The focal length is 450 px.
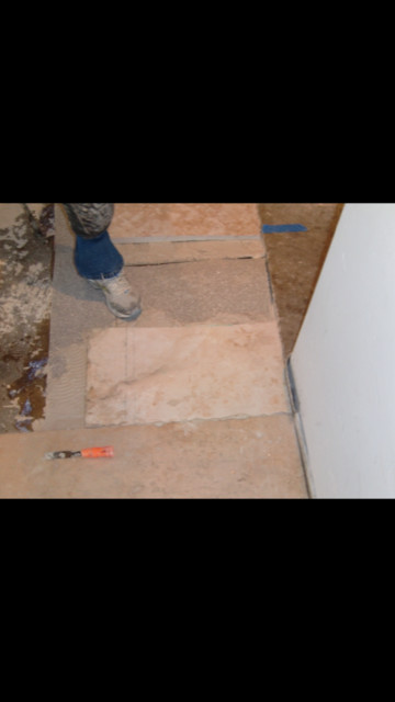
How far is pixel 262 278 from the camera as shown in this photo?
205 centimetres

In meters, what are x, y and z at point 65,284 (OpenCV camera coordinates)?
(-0.60, -0.30, 2.02)

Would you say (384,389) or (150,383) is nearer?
(384,389)

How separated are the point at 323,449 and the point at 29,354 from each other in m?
1.22

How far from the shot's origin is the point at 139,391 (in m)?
1.78

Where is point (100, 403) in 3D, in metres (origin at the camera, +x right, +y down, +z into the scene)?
(-0.38, 0.21, 1.76)

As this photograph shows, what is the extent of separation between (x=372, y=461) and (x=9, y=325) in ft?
5.12

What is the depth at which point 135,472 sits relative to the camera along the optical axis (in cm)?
164

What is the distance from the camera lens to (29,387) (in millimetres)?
1797

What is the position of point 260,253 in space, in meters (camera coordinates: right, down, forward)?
(0.30, -0.46, 2.12)

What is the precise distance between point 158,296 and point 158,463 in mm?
741

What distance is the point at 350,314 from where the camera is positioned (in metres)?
1.04

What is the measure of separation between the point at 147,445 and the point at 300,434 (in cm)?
58

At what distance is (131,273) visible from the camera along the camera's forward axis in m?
2.04

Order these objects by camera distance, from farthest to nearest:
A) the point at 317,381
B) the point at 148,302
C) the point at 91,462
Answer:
the point at 148,302 → the point at 91,462 → the point at 317,381

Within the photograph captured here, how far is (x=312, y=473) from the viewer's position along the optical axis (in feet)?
5.21

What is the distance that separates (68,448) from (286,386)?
0.88 m

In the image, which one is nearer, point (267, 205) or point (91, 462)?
point (91, 462)

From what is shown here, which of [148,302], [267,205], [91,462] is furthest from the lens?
[267,205]

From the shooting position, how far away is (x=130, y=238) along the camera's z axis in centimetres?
214

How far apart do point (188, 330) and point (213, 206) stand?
743 mm

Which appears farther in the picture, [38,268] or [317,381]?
[38,268]

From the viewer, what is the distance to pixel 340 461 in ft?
3.94
